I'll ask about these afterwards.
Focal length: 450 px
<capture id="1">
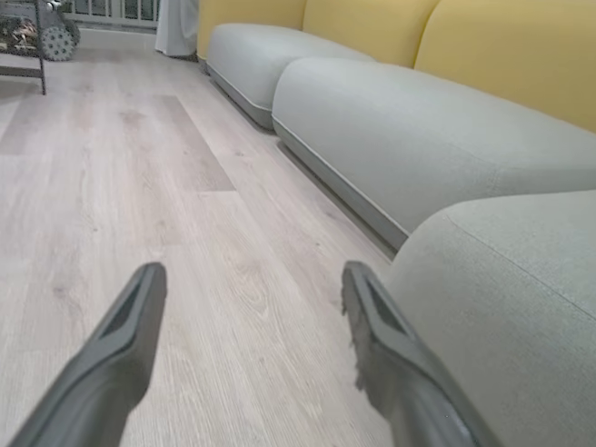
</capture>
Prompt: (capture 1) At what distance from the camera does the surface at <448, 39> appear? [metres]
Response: ~1.74 meters.

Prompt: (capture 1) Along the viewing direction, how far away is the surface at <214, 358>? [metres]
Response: ~0.77 meters.

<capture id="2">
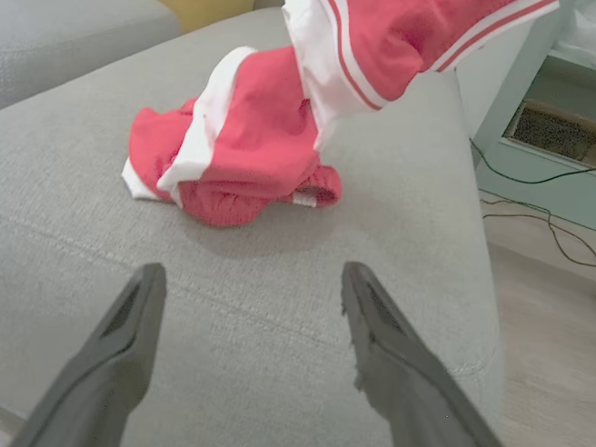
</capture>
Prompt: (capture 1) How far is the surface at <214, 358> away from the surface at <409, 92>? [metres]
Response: ~0.91 meters.

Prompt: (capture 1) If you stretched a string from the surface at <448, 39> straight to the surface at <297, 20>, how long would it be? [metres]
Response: ~1.33 meters.

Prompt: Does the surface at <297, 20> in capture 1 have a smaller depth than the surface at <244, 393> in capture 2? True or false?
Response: False.

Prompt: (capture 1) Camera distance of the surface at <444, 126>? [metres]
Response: ~1.03 meters.

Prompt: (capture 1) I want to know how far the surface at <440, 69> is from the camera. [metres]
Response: ~1.78 meters.

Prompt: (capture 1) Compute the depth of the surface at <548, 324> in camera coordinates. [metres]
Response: ~0.47 meters.

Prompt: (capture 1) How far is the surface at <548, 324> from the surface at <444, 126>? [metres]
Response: ~0.65 meters.

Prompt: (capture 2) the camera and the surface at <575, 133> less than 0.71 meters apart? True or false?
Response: False.

